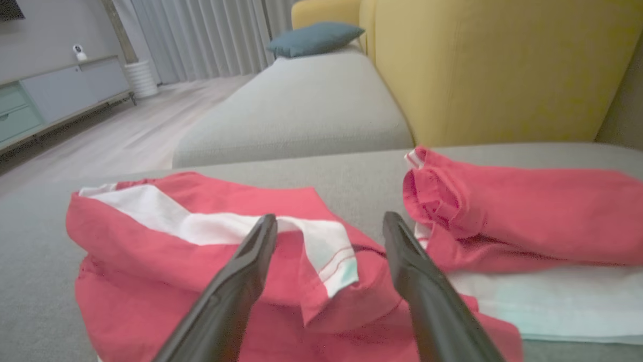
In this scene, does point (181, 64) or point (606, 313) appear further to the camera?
point (181, 64)

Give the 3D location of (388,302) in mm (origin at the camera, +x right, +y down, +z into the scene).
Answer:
(32, 58, 121)

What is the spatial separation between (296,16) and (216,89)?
1.127 m

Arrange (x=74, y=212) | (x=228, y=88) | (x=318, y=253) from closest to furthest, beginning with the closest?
(x=318, y=253), (x=74, y=212), (x=228, y=88)

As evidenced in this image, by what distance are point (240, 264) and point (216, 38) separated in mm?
4018

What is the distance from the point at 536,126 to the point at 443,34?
0.223 meters

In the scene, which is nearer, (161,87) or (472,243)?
(472,243)

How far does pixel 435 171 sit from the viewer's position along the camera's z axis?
20.0cm

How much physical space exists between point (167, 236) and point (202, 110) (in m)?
2.330

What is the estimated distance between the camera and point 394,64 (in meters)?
0.802

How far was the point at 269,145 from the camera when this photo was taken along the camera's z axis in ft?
1.860

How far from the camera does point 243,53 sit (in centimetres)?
349.8

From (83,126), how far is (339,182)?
300.5 cm

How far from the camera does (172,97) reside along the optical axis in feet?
9.589

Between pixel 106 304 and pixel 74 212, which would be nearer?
pixel 106 304

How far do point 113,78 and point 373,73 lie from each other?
8.883 feet

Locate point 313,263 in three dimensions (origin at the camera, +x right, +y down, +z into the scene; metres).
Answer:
(-0.004, 0.041, 0.128)

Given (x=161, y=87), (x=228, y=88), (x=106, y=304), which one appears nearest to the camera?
(x=106, y=304)

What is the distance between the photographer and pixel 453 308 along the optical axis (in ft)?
0.207

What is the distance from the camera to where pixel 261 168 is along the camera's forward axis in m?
0.375

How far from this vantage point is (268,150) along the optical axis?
56.7 centimetres

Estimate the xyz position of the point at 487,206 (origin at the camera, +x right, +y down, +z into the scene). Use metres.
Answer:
(0.104, 0.016, 0.162)

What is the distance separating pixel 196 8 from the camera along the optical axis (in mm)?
3272
